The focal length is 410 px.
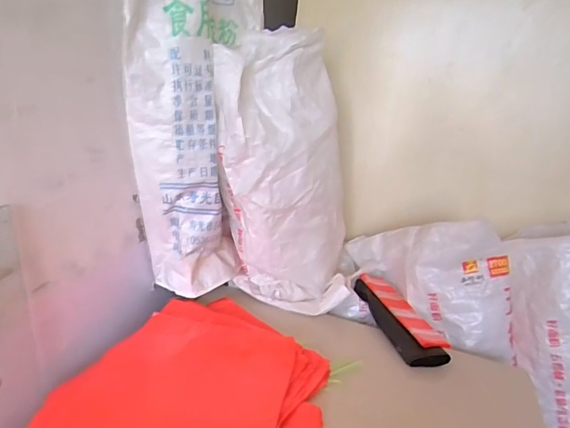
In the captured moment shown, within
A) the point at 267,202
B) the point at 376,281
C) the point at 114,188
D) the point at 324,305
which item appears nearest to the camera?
the point at 114,188

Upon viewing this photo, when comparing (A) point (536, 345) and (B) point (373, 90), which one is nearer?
(A) point (536, 345)

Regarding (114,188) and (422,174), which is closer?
(114,188)

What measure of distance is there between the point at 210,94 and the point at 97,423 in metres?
0.648

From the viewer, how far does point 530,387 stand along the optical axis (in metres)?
0.857

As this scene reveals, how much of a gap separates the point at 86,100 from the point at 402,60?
2.648 feet

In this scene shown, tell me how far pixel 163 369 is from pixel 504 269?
0.809 m

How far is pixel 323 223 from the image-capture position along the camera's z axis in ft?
3.461

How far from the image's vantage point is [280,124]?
0.919 metres

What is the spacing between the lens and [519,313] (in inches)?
42.15

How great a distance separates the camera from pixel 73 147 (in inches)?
28.76

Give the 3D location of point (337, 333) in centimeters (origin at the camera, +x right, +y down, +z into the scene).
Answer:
(13.3, 30.2, 105.4)

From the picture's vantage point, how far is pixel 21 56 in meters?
0.588

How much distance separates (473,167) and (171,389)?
3.150ft

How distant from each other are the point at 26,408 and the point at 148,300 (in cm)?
32.4

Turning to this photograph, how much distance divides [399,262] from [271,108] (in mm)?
539

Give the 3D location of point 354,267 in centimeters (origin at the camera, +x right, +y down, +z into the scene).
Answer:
(21.3, 16.6, 129.1)

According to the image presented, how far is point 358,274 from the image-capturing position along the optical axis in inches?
46.67

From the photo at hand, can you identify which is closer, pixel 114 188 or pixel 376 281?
pixel 114 188

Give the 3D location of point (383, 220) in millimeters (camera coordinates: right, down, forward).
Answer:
(317, 22, 1363)

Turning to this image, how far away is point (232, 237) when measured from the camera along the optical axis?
1.061m

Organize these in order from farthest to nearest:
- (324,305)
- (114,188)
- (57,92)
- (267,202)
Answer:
(324,305) > (267,202) > (114,188) > (57,92)

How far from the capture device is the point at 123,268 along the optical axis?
89.8 centimetres
